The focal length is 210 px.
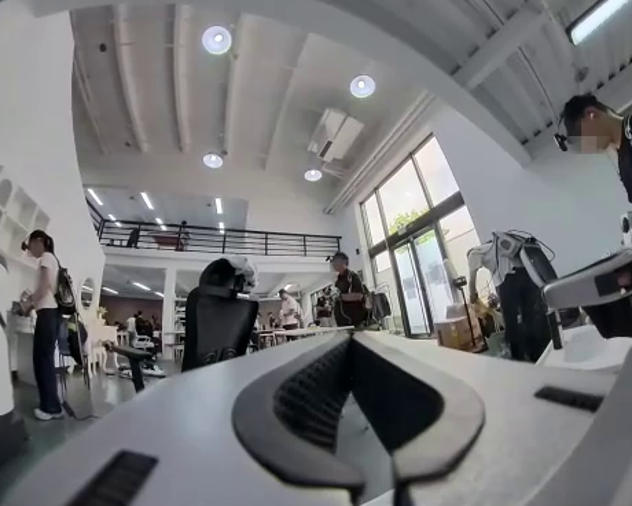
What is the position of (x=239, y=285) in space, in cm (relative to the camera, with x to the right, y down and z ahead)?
(-36.6, 15.7, 98.9)

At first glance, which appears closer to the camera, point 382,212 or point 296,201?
point 382,212

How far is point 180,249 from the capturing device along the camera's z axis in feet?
18.258

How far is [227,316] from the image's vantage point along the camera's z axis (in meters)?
0.984

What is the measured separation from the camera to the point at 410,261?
4.957 metres

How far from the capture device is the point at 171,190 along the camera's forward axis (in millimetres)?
5699

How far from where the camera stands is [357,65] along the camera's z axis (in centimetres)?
357.6

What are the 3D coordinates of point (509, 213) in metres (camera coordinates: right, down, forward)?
(2.965, -0.559, 2.338)

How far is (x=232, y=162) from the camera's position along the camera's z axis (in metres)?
6.533

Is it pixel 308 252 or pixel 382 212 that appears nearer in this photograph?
pixel 382 212

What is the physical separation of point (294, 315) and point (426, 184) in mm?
4482

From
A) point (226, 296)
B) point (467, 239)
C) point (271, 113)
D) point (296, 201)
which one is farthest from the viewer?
point (296, 201)

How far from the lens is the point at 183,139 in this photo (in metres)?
5.260

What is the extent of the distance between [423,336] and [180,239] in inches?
272.79

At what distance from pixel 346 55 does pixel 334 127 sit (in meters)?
1.740

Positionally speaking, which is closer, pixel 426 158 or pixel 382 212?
pixel 426 158

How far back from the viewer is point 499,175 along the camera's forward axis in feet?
7.956

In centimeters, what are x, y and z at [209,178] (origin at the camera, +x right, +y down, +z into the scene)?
(-347.3, -231.9, 618.0)

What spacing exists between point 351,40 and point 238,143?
594.4 cm

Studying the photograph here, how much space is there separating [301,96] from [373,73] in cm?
187.6

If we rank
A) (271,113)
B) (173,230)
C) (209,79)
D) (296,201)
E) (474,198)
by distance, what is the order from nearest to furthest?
(474,198)
(209,79)
(271,113)
(173,230)
(296,201)

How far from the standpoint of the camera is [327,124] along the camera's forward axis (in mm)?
4586

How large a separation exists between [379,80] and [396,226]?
3.854 metres
